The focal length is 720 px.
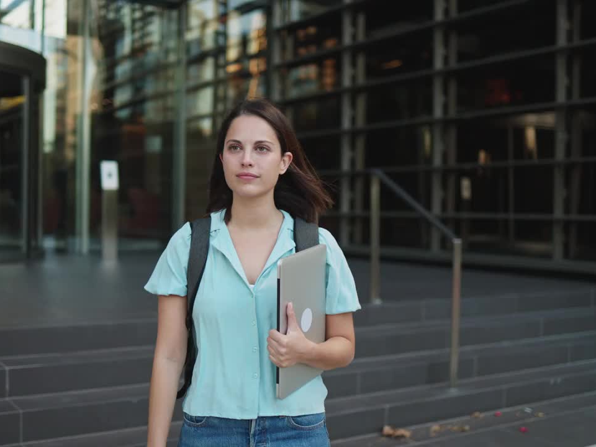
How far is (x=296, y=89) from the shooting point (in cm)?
1084

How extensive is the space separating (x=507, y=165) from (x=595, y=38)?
1596 mm

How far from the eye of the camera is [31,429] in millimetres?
3479

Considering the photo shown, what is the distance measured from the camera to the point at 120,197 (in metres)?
11.0

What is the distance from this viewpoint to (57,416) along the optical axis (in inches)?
139

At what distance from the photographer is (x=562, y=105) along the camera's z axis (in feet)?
24.9

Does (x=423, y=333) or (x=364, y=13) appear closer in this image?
(x=423, y=333)

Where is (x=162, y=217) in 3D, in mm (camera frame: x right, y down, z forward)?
(-2157, -94, 11361)

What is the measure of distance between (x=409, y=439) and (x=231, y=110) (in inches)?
114

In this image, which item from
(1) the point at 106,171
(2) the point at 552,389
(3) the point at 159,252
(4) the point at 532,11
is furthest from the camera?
(3) the point at 159,252

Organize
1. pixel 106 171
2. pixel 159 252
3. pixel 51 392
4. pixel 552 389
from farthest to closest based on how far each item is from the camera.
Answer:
pixel 159 252
pixel 106 171
pixel 552 389
pixel 51 392

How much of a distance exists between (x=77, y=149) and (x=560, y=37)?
686cm

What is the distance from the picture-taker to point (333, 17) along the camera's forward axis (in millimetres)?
10204

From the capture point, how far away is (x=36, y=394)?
12.4 feet

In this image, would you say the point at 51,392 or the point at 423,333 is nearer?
the point at 51,392

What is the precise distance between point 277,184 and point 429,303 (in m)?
3.99

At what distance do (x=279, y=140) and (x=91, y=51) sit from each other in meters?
9.88

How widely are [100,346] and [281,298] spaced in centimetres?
305

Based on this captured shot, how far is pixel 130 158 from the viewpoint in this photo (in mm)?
11037

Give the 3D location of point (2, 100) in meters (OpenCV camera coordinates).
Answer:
(-3.59, -1.50, 8.58)

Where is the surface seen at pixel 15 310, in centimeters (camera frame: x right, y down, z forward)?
(-191, 59, 481)

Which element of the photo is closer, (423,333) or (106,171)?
(423,333)

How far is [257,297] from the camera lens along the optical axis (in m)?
1.64
